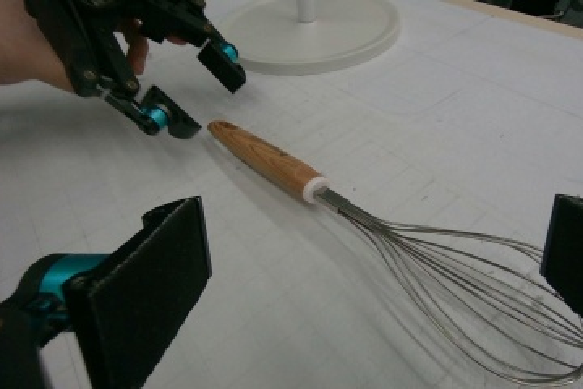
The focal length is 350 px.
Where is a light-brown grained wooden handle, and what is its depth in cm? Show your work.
Position in the image: (277, 166)
Opposite edges: (258, 171), (273, 146)
Size in pixels = √((273 − 258)² + (171 − 146)²) = 29 px
True size ≈ 1.9 cm
Distance = focal length × true size ÷ size in pixels = 350 × 1.9 ÷ 29 = 22.9 cm
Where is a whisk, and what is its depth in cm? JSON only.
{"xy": [493, 308], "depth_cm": 16.6}
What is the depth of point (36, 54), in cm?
22.0
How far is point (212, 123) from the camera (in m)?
0.263
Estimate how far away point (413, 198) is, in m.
0.218
